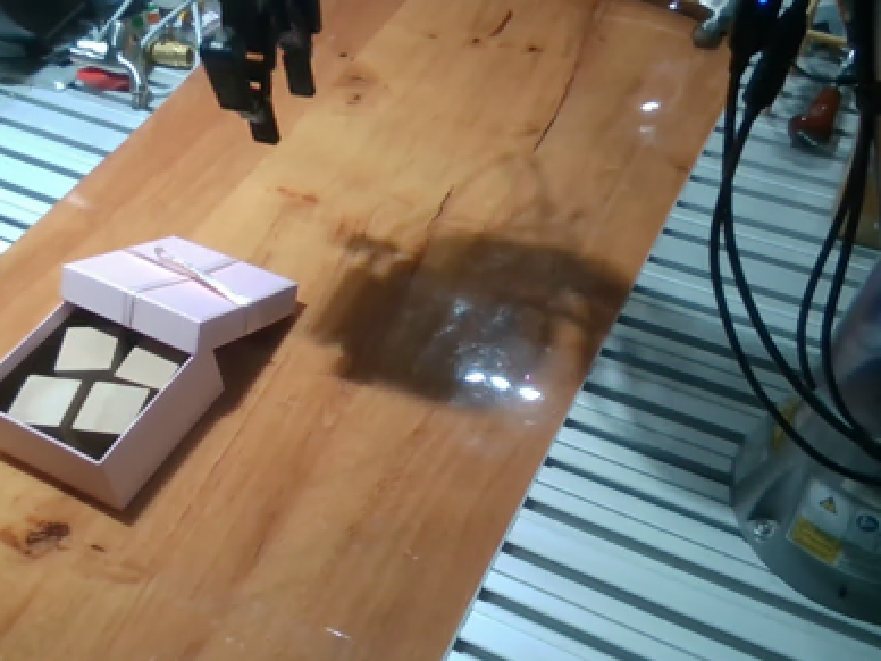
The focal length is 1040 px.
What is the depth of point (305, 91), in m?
0.859
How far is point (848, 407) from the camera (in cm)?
68.4
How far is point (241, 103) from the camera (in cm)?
76.1
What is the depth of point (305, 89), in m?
0.857
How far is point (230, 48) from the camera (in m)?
0.725
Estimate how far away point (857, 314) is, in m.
0.693
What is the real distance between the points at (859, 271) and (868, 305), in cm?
2.8
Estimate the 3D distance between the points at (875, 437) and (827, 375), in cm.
5.1
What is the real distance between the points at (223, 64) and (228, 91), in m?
0.036
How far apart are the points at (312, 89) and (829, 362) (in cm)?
45.0
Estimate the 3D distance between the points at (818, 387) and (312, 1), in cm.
47.5
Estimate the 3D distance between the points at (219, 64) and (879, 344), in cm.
48.5
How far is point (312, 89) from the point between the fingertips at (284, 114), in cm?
3.3
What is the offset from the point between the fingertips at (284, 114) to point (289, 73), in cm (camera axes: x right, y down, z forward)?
0.3, -3.5, 0.9
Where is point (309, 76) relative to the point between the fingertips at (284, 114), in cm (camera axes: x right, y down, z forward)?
2.0, -3.2, 0.2
